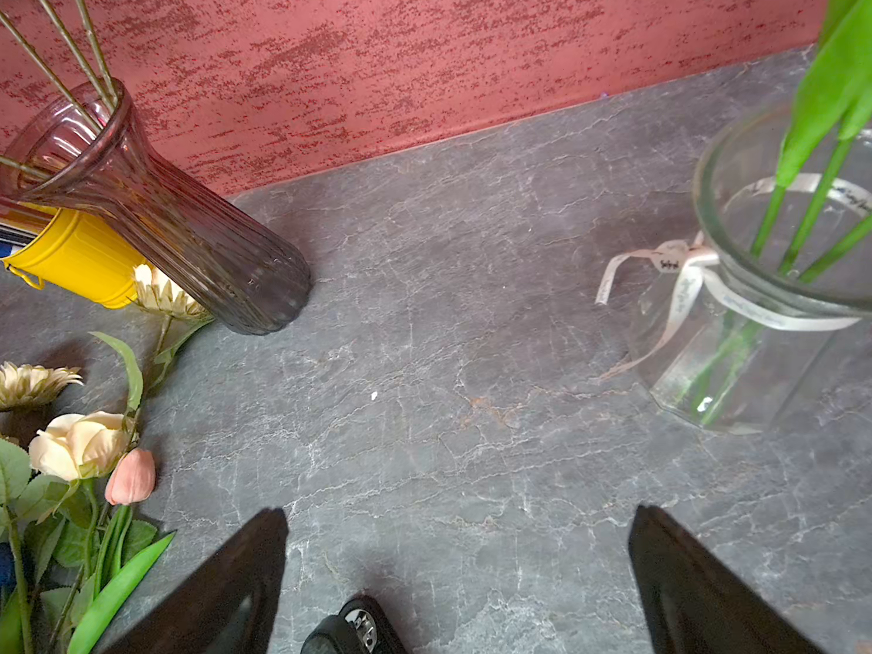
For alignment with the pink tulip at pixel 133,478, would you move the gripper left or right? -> left
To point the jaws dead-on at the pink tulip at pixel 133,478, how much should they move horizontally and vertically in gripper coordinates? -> 28.9 centimeters to the left, 19.9 centimeters down
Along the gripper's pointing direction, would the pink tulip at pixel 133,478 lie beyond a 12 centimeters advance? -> yes
